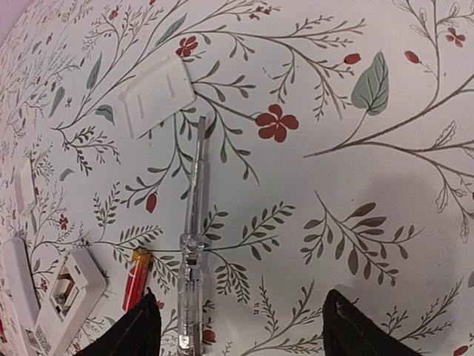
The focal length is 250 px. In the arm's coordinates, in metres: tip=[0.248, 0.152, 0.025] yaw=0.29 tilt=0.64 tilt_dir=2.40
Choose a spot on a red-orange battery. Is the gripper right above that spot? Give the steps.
Red-orange battery: at (142, 256)
Going straight down, the gripper lands at: (256, 291)
Offset right in the image ~ -0.062 m
Offset up in the image ~ 0.013 m
Image right, in the arm's axes = (cos(yaw), sin(yaw)) = (cos(0.29), sin(0.29)) = (0.958, 0.286)
Image up, in the arm's axes = (-sin(yaw), cos(yaw)) = (-0.286, 0.958)
Move = offset right * image right + offset up * image up = -0.062 * (0.958, 0.286) + 0.013 * (-0.286, 0.958) = (-0.063, -0.005) m
Goal = tip + move = (0.248, 0.152) + (-0.063, -0.005) = (0.185, 0.147) m
Length of the move = sqrt((-0.063)**2 + (-0.005)**2) = 0.063 m
Lined up (within 0.02 m)? 0.063 >= 0.02, so no
